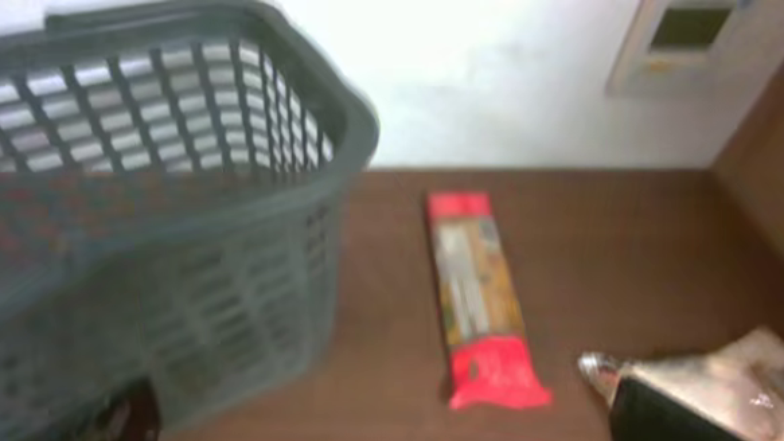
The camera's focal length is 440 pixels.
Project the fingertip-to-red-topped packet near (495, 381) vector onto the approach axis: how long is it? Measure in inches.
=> 9.9
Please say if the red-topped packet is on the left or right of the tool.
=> right
